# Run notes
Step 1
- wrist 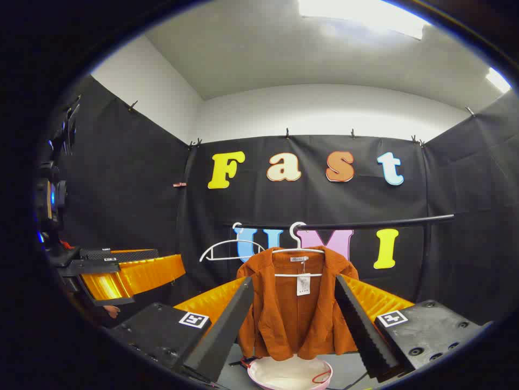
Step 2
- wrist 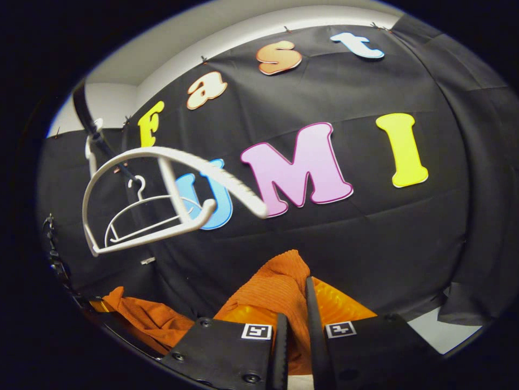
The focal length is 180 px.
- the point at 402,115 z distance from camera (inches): 15.4
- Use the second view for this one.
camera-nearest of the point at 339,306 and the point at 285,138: point at 339,306
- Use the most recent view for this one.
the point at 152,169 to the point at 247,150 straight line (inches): 23.5
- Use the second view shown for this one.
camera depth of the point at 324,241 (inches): 22.3
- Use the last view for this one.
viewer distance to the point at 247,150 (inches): 25.4
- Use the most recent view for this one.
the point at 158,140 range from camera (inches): 31.4
